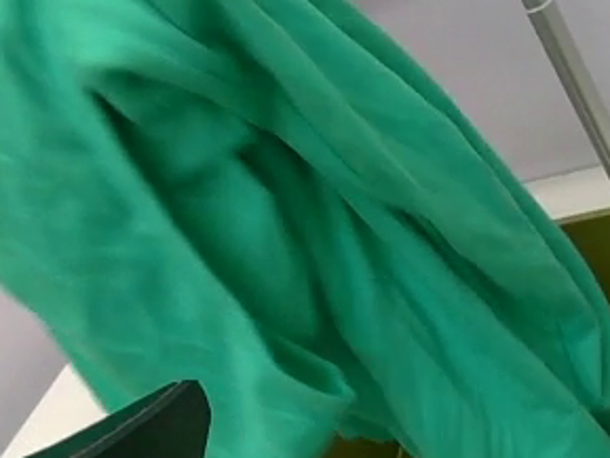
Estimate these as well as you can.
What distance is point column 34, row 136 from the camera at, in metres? 0.286 metres
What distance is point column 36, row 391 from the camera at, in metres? 1.209 metres
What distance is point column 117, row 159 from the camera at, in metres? 0.289 metres
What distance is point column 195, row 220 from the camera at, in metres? 0.313 metres
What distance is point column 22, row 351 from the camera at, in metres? 1.206 metres
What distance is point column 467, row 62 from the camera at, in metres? 0.891 metres
